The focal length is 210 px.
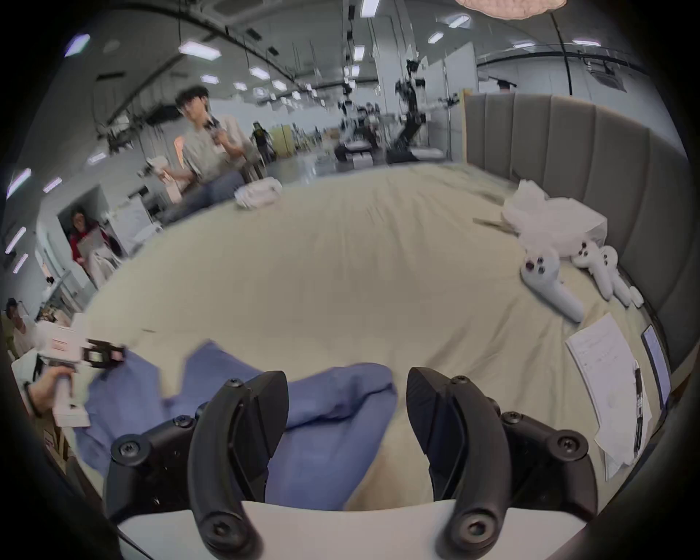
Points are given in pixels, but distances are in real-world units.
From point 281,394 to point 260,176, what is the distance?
1.71m

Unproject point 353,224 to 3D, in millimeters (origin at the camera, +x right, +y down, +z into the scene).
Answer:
(6, -110, 398)

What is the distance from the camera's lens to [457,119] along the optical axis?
6.614ft

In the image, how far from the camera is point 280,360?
0.20 metres

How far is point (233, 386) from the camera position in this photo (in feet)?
0.24

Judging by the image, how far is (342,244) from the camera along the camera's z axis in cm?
34.9

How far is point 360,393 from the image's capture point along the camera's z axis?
145mm

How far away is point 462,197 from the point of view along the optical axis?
44.0cm

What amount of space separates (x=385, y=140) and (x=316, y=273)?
13.454 ft

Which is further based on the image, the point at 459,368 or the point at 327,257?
the point at 327,257

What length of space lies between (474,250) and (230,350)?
368mm

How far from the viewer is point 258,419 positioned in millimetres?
70

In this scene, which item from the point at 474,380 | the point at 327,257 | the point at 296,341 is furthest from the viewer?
the point at 327,257

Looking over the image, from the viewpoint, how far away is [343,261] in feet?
1.02

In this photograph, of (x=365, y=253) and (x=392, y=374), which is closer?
(x=392, y=374)

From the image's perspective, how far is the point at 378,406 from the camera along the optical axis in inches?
5.49

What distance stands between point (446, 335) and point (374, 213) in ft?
1.02

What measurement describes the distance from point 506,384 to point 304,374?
0.629ft

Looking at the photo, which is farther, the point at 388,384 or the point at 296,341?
the point at 296,341

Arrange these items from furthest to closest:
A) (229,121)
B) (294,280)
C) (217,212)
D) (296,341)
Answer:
(229,121)
(217,212)
(294,280)
(296,341)

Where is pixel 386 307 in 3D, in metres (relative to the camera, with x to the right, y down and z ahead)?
(0.041, 0.030, 0.233)

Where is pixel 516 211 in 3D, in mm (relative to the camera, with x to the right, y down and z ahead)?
(344, -143, 323)
